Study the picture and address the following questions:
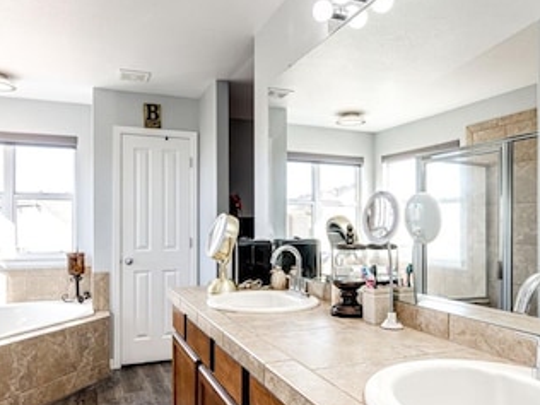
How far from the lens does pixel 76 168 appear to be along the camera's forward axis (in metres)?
4.45

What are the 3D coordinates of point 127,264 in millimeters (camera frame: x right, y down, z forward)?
(-1284, 559, 3943)

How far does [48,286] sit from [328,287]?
10.4 feet

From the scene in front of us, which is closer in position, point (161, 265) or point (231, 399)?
point (231, 399)

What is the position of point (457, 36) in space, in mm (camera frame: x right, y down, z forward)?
(567, -501, 1399)

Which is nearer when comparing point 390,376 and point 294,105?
point 390,376

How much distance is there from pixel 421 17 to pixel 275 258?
1.30 m

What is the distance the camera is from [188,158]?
4.24 m

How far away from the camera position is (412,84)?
5.13 feet

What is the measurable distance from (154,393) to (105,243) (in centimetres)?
139

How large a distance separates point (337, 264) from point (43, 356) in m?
2.28

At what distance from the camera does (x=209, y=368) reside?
64.6 inches

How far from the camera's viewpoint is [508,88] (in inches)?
47.9

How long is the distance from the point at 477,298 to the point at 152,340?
3.34 meters

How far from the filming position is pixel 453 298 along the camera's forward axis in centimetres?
139

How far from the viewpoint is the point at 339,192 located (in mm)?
1911

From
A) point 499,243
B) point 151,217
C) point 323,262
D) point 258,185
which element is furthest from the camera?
point 151,217

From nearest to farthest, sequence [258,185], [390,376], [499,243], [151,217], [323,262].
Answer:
[390,376] → [499,243] → [323,262] → [258,185] → [151,217]

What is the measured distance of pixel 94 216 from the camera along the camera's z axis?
12.8ft

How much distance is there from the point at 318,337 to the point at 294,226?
0.99 metres

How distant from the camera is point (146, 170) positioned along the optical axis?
161 inches

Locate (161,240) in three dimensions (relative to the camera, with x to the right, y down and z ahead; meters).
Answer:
(-1.01, 0.36, 4.08)
